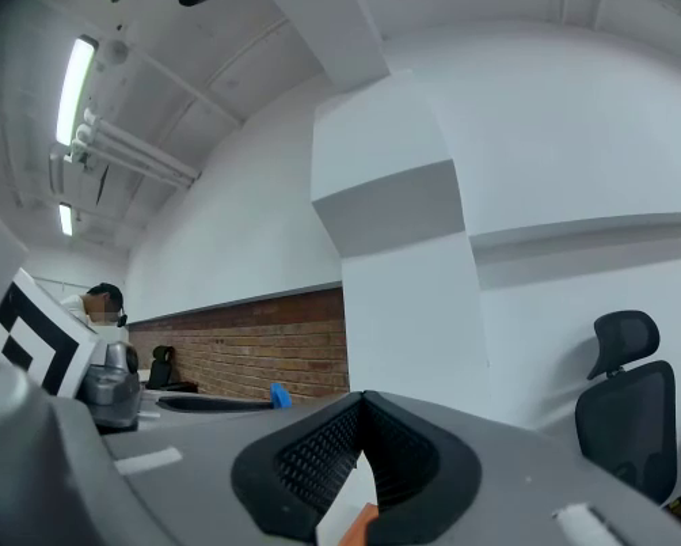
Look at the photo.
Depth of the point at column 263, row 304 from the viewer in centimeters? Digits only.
114.1

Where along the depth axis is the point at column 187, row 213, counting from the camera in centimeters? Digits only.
178.6

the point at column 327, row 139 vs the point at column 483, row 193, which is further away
point at column 327, row 139

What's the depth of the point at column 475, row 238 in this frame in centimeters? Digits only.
54.3

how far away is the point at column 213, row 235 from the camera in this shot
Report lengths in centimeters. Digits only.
134.4

